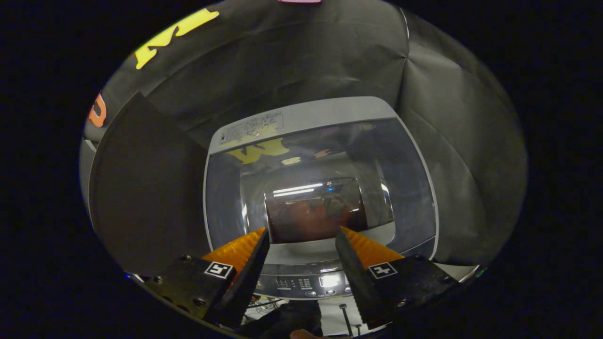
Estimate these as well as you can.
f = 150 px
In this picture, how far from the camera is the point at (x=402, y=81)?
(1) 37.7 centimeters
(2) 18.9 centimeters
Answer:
1
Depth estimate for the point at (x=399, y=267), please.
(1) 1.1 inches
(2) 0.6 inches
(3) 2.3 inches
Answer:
3
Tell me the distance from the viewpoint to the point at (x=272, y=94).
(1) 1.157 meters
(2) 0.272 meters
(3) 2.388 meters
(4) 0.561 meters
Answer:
4
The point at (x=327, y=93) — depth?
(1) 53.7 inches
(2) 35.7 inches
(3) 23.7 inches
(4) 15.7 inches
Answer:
3
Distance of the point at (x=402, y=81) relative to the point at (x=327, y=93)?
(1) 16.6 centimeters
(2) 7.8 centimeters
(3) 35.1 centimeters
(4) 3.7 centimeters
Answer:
3
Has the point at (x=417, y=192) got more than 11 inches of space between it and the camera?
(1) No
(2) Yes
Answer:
1
